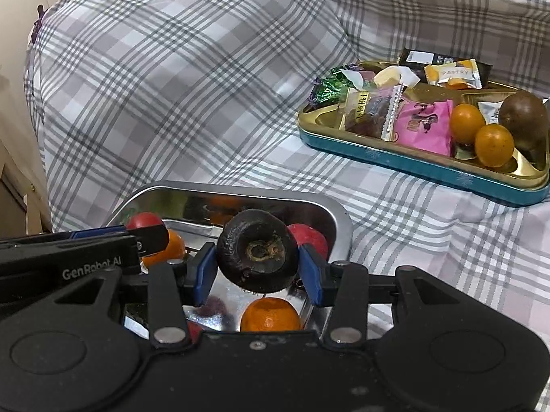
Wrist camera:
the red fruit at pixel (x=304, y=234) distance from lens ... 21.0 cm
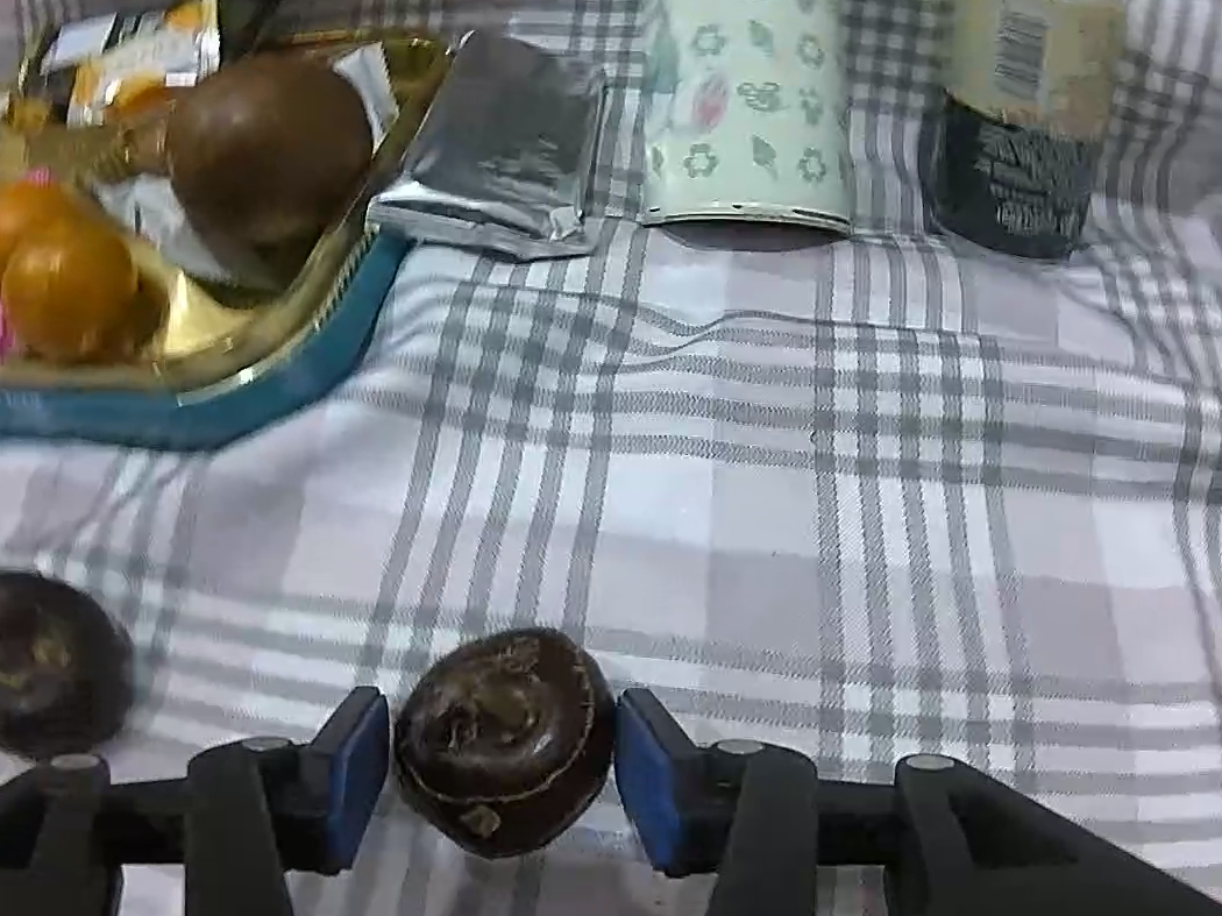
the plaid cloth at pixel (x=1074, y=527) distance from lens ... 17.7 cm
